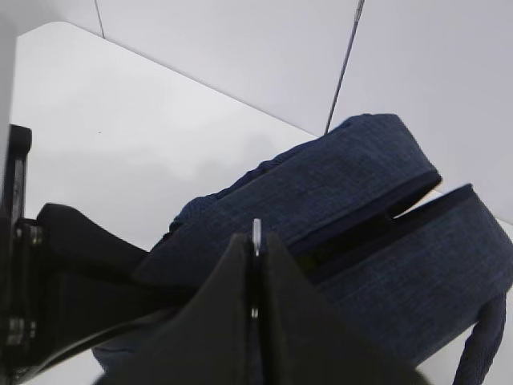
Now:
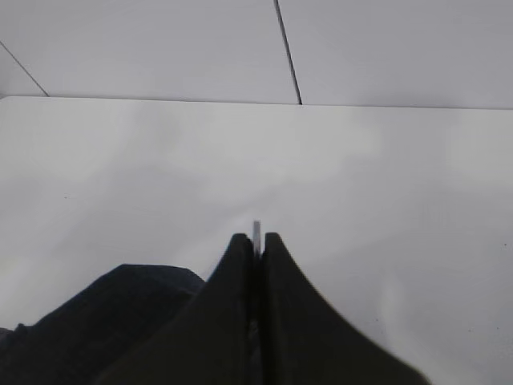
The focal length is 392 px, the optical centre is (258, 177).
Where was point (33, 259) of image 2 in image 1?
[56, 172]
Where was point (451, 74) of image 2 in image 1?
[454, 165]
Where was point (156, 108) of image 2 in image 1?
[203, 92]
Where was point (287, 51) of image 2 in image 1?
[337, 94]
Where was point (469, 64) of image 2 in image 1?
[471, 164]
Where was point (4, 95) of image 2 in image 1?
[63, 20]
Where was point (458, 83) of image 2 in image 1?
[456, 175]
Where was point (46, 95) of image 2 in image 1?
[105, 37]
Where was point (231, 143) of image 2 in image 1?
[260, 147]
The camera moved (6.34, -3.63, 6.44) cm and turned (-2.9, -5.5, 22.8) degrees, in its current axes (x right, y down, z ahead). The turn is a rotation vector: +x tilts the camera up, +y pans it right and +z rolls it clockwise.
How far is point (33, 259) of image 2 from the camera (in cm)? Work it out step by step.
In image 1: (56, 172)
Lens distortion: small
Corrected for the turn = (56, 172) rotated by (2.9, 5.5, -22.8) degrees = (110, 221)
Shift in x = 110 − 33 = 77 px
Pixels from centre = 110 − 258 = -148 px
Depth = (focal length × move right − pixels from centre × move ahead) / shift = (392 × 6.34 − (-148) × 6.44) / 77 = (2485.28 − (-953.12)) / 77 = 3438.4 / 77 = 44.7 cm
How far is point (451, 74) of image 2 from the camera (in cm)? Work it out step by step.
In image 1: (454, 165)
Lens distortion: small
Corrected for the turn = (454, 165) rotated by (2.9, 5.5, -22.8) degrees = (479, 57)
Shift in x = 479 − 451 = 28 px
Pixels from centre = 479 − 258 = 221 px
Depth = (focal length × move right − pixels from centre × move ahead) / shift = (392 × 6.34 − 221 × 6.44) / 28 = (2485.28 − 1423.24) / 28 = 1062.04 / 28 = 37.9 cm
